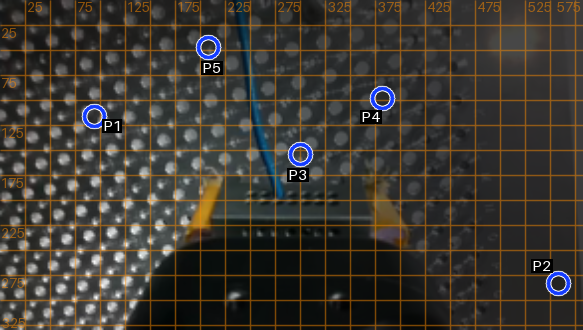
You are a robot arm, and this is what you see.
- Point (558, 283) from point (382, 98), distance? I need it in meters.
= 0.164
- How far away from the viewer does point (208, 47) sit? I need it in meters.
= 0.265
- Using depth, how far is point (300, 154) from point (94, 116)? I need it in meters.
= 0.148
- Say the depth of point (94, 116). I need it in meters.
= 0.290
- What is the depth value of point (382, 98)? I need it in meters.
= 0.254
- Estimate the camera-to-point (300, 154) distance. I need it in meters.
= 0.272
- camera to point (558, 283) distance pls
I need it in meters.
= 0.264
